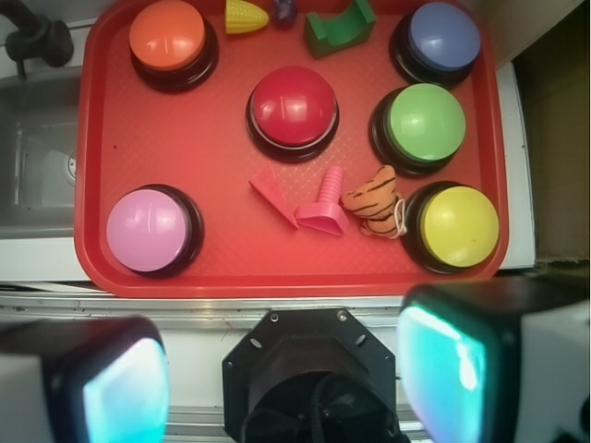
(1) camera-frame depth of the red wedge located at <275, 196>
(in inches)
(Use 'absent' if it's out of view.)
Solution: 10.2 in.
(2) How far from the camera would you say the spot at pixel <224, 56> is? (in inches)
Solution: 11.5 in.
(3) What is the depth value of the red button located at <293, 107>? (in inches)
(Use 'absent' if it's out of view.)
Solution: 10.1 in.
